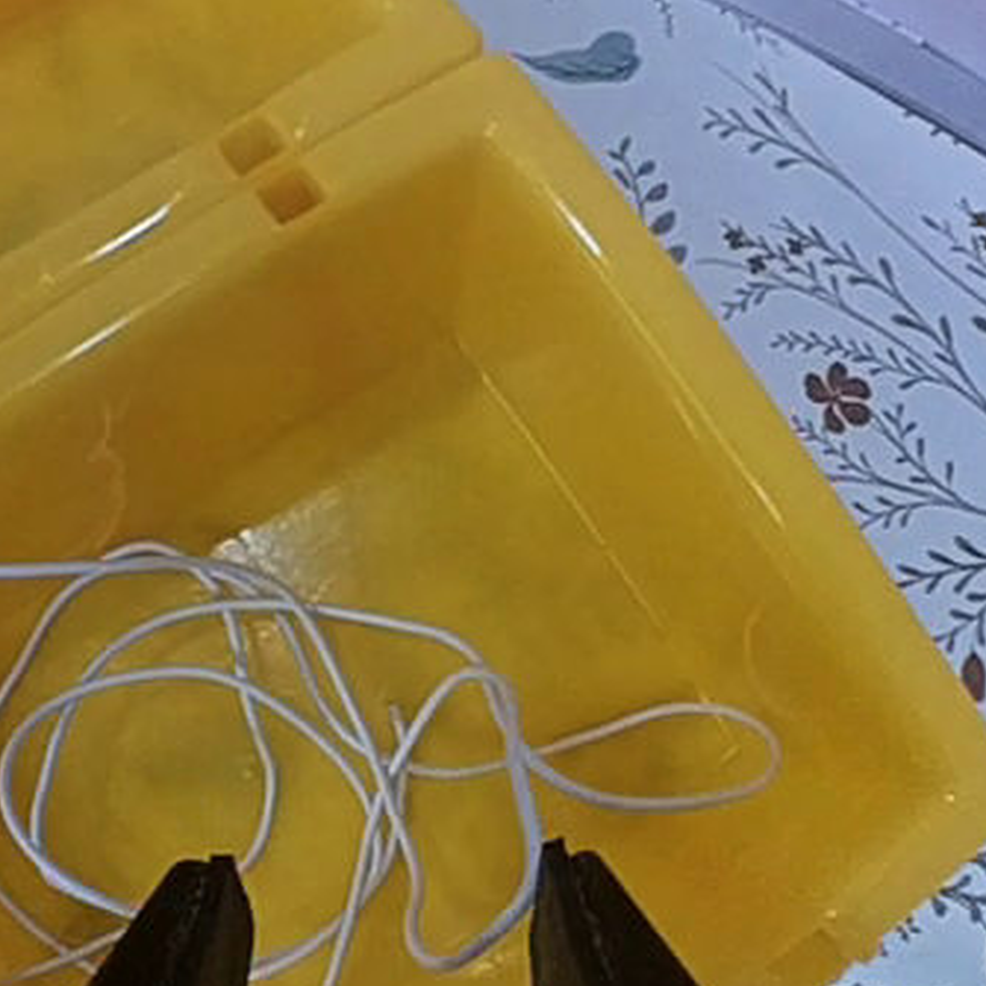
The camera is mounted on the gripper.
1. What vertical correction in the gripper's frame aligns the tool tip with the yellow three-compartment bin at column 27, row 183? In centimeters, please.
up by 3.9 centimeters
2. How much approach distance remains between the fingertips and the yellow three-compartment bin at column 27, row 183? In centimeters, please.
about 14.3 centimeters
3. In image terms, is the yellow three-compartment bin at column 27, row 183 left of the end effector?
yes
